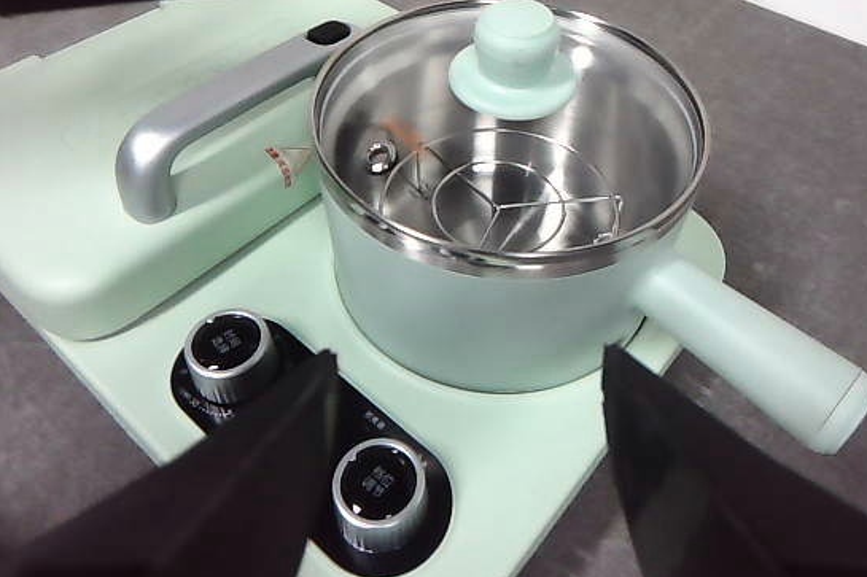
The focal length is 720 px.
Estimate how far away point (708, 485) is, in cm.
7.9
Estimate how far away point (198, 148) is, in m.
0.33
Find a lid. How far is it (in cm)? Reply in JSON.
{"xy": [446, 166], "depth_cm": 33.9}
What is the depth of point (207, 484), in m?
0.08
